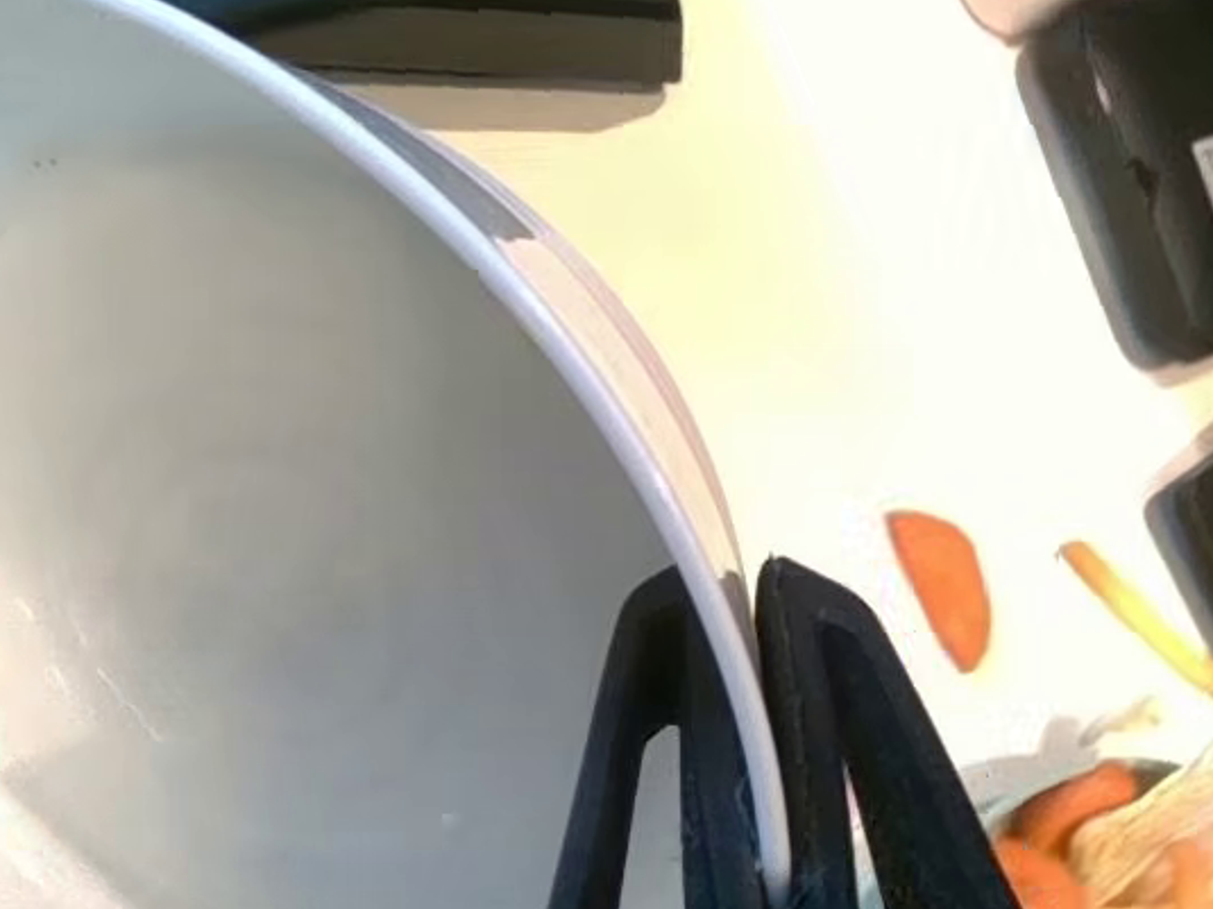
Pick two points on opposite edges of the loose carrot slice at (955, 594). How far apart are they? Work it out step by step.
Physical size ≈ 4.1 cm
Edge pixels: (914, 511), (985, 653)
Apparent size = sqrt((985 - 914)^2 + (653 - 511)^2) = 159 px
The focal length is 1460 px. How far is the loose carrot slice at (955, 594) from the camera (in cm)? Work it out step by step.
Depth = focal length * physical size / apparent size = 1460 * 4.1 / 159 = 37.6 cm
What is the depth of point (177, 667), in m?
0.179
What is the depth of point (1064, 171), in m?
0.426
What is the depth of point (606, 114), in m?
0.352
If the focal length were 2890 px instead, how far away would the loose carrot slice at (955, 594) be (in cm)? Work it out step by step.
Depth = focal length * physical size / apparent size = 2890 * 4.1 / 159 = 74.5 cm
